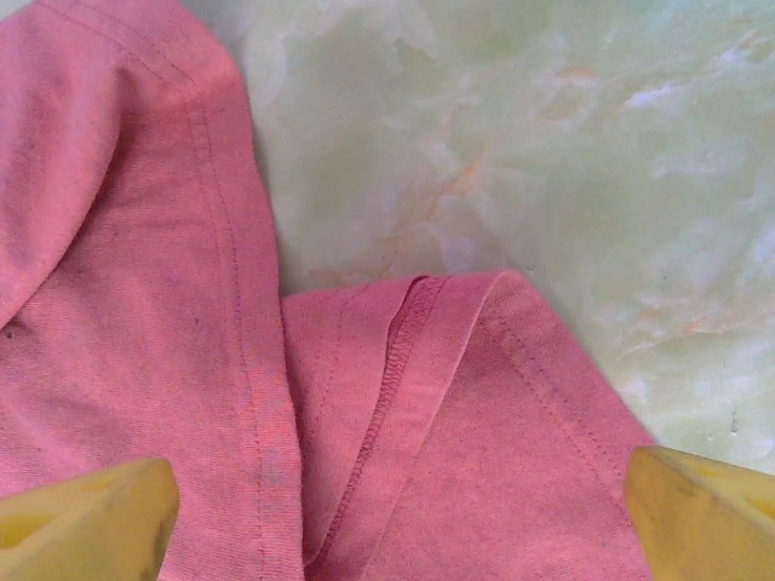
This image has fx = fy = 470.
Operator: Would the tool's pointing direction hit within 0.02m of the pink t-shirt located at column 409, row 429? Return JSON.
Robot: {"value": false}
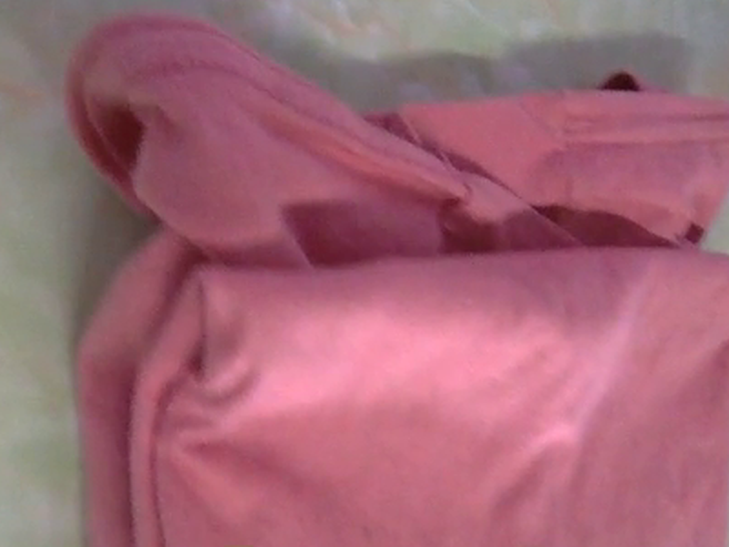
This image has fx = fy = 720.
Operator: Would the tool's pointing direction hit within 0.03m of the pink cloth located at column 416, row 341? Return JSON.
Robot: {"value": true}
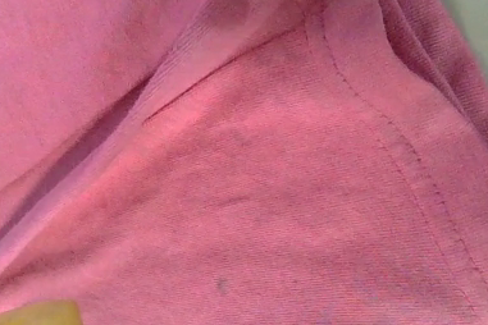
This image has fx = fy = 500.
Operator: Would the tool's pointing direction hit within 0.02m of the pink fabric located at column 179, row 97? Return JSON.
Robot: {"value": false}
